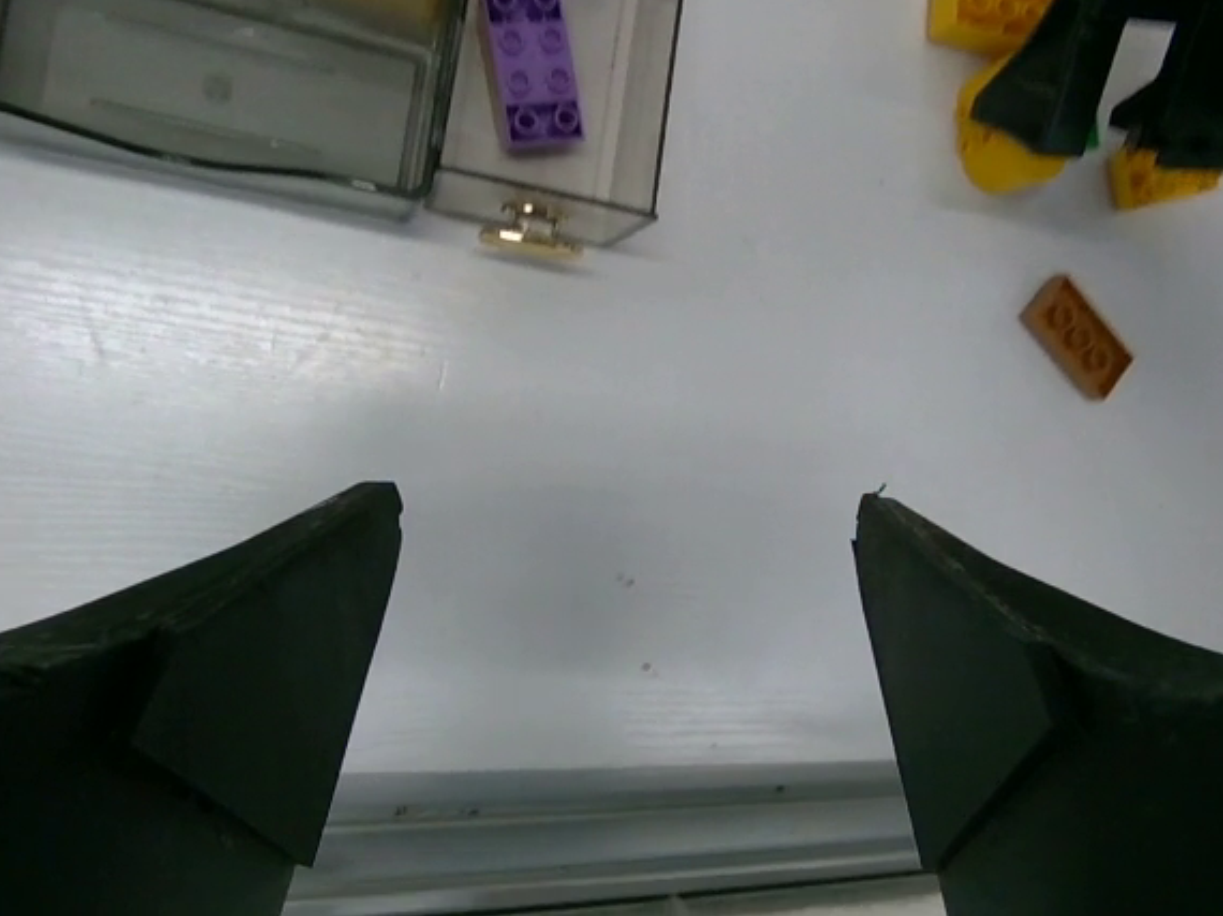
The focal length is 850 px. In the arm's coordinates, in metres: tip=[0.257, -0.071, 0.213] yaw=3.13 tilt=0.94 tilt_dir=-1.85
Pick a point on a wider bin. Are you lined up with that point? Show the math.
Wider bin: at (209, 84)
Where the gripper would land if lowered straight down: (473, 458)
Gap right in the picture ~ -0.100 m
Gap up in the picture ~ 0.140 m
Picture right, in the arm's axes = (cos(yaw), sin(yaw)) = (cos(3.13), sin(3.13)) = (-1.000, 0.012)
Picture up, in the arm's axes = (-sin(yaw), cos(yaw)) = (-0.012, -1.000)
Move = gap right * picture right + gap up * picture up = -0.100 * (-1.000, 0.012) + 0.140 * (-0.012, -1.000) = (0.098, -0.141) m
Goal = tip + move = (0.257, -0.071) + (0.098, -0.141) = (0.355, -0.212) m
Distance to move = sqrt(0.098**2 + (-0.141)**2) = 0.172 m
Lined up (within 0.02 m)? 0.172 >= 0.02, so no
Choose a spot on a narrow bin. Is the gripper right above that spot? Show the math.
Narrow bin: at (614, 106)
Where the gripper would land if lowered straight down: (473, 458)
Gap right in the picture ~ 0.058 m
Gap up in the picture ~ 0.152 m
Picture right, in the arm's axes = (cos(yaw), sin(yaw)) = (cos(3.13), sin(3.13)) = (-1.000, 0.012)
Picture up, in the arm's axes = (-sin(yaw), cos(yaw)) = (-0.012, -1.000)
Move = gap right * picture right + gap up * picture up = 0.058 * (-1.000, 0.012) + 0.152 * (-0.012, -1.000) = (-0.060, -0.151) m
Goal = tip + move = (0.257, -0.071) + (-0.060, -0.151) = (0.197, -0.222) m
Distance to move = sqrt((-0.060)**2 + (-0.151)**2) = 0.162 m
Lined up (within 0.02 m)? 0.162 >= 0.02, so no
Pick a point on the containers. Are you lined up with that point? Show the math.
Containers: at (432, 129)
Where the gripper would land if lowered straight down: (473, 458)
Gap right in the picture ~ -0.022 m
Gap up in the picture ~ 0.112 m
Picture right, in the arm's axes = (cos(yaw), sin(yaw)) = (cos(3.13), sin(3.13)) = (-1.000, 0.012)
Picture up, in the arm's axes = (-sin(yaw), cos(yaw)) = (-0.012, -1.000)
Move = gap right * picture right + gap up * picture up = -0.022 * (-1.000, 0.012) + 0.112 * (-0.012, -1.000) = (0.021, -0.112) m
Goal = tip + move = (0.257, -0.071) + (0.021, -0.112) = (0.278, -0.183) m
Distance to move = sqrt(0.021**2 + (-0.112)**2) = 0.114 m
Lined up (within 0.02 m)? 0.114 >= 0.02, so no
